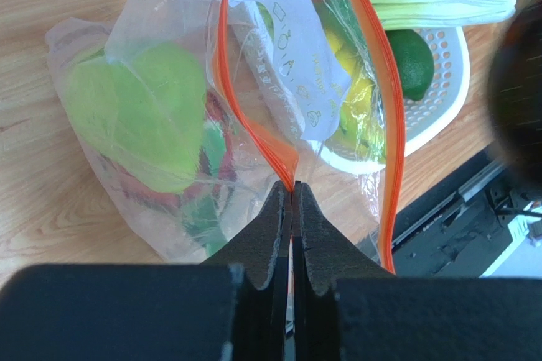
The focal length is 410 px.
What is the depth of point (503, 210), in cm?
60.1
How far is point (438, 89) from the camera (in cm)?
45.5
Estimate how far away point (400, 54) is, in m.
0.43
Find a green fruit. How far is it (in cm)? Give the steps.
Location: (409, 45)
Endpoints: (405, 30), (423, 95)
Size in pixels = √((423 − 405)² + (95 − 30)²) = 67 px
Physical size ≈ 7.4 cm
Depth = focal length × physical size / size in pixels = 410 × 7.4 / 67 = 45.3 cm
